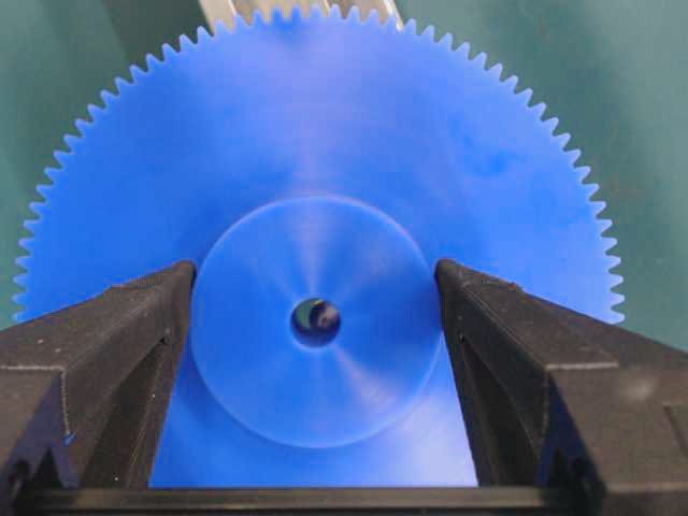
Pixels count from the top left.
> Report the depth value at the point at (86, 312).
It's about 12.4 cm away.
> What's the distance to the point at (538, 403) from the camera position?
Depth: 9.6 cm.
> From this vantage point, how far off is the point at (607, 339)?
10.2 cm or so.
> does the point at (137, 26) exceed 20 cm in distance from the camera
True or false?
True.
